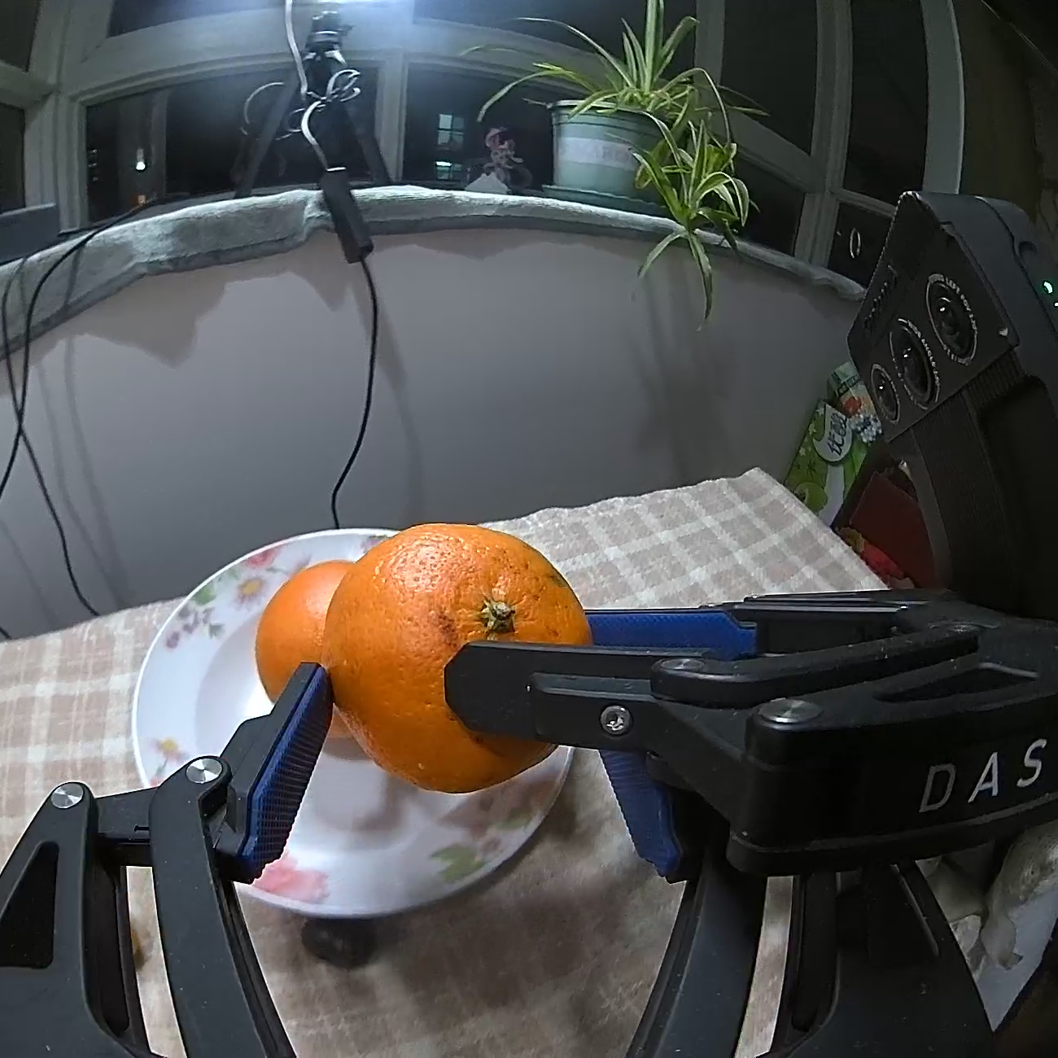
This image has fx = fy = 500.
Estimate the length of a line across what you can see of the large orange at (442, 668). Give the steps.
Physical span ≈ 6.5 cm
Opposite edges: (403, 779), (493, 531)
Apparent span = √((493 - 403)² + (779 - 531)²) = 264 px
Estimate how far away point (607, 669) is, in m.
0.082
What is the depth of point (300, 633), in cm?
16.2
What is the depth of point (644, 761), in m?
0.078
